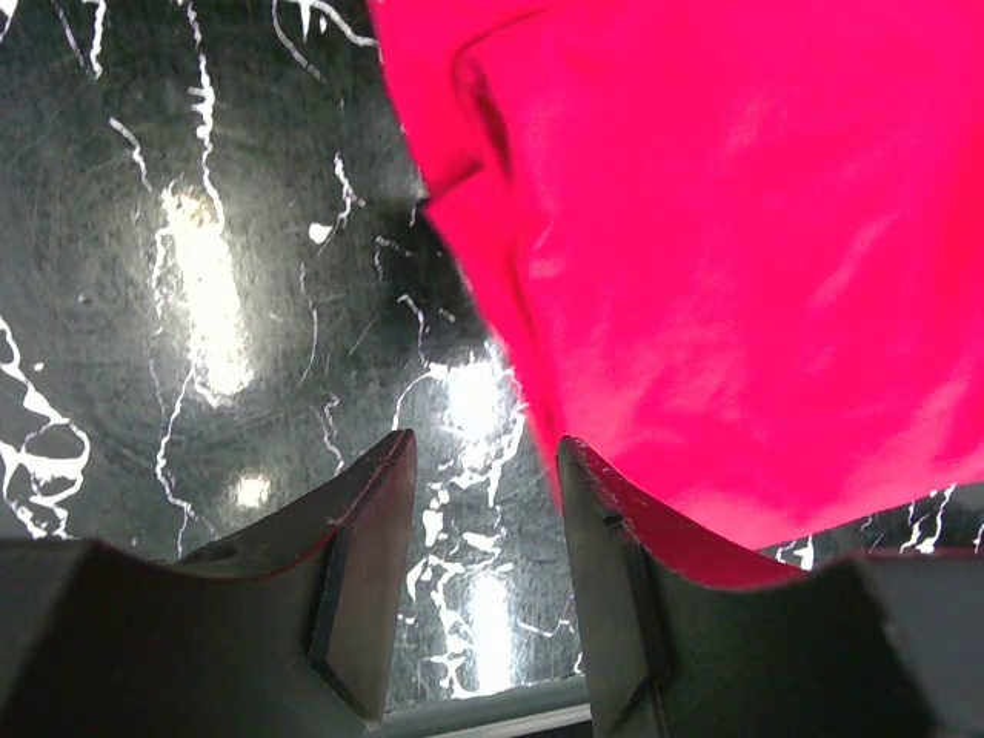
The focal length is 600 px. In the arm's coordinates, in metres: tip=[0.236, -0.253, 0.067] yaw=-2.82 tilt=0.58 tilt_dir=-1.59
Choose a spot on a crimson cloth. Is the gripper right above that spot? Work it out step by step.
Crimson cloth: pixel (704, 208)
Where the gripper would land: (451, 378)
Offset right in the picture ≈ 0.076 m
Offset up in the picture ≈ 0.057 m
Picture right, in the arm's axes = (cos(yaw), sin(yaw)) = (cos(-2.82), sin(-2.82)) = (-0.949, -0.316)
Picture up, in the arm's axes = (-sin(yaw), cos(yaw)) = (0.316, -0.949)
Move = offset right * picture right + offset up * picture up = 0.076 * (-0.949, -0.316) + 0.057 * (0.316, -0.949) = (-0.054, -0.078) m
Target = tip + move = (0.236, -0.253) + (-0.054, -0.078) = (0.182, -0.331) m
Length of the move = sqrt((-0.054)^2 + (-0.078)^2) = 0.095 m
Lined up (within 0.02 m)? 0.095 >= 0.02, so no
